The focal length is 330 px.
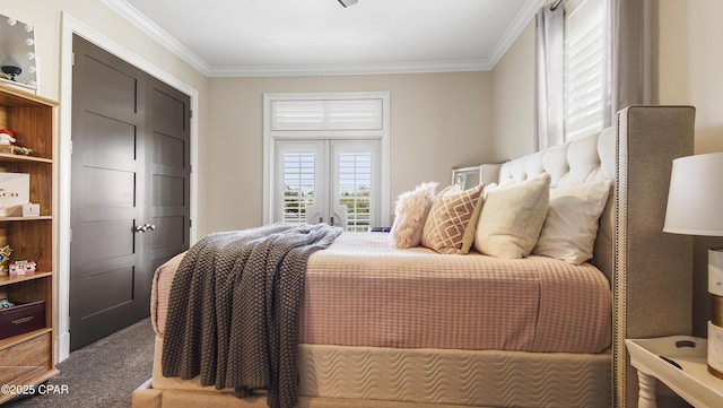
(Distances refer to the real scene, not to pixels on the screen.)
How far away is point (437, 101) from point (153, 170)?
3.07 m

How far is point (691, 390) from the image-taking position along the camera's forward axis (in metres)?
0.89

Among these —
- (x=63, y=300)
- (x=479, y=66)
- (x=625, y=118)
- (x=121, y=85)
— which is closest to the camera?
(x=625, y=118)

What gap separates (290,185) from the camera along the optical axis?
13.4ft

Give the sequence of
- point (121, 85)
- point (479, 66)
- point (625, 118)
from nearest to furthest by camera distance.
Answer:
1. point (625, 118)
2. point (121, 85)
3. point (479, 66)

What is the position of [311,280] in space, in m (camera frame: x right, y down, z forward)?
(-0.20, 0.31, 1.34)

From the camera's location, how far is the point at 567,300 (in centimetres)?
126

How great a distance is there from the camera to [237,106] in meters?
4.03

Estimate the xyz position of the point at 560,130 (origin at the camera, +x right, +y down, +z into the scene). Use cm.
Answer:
(140, -52, 231)

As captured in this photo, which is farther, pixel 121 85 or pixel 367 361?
pixel 121 85

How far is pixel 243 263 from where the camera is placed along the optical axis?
1366 mm

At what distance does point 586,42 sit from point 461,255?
5.53 feet

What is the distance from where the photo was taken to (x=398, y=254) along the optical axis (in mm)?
1479

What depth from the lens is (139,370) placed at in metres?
2.02

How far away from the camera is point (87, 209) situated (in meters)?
2.41

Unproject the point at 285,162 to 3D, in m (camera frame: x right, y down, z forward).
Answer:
(-0.95, -0.52, 4.08)

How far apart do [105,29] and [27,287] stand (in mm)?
1982

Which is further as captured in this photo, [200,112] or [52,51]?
[200,112]

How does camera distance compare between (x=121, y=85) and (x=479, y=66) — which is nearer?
(x=121, y=85)

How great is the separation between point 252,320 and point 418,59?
338 centimetres

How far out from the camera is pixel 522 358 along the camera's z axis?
1.26 meters

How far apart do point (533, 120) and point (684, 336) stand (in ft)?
6.31

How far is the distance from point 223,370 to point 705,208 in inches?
64.5
